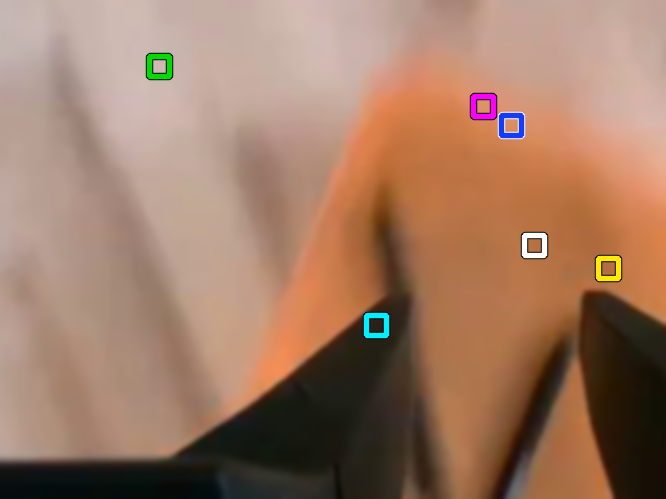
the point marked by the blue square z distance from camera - 280 mm
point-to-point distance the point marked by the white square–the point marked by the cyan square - 212 mm
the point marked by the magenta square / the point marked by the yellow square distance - 89 mm
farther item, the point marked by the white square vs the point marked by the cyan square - The point marked by the white square
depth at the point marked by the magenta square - 280 mm
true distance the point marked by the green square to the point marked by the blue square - 147 mm
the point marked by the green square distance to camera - 286 mm
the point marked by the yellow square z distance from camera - 285 mm
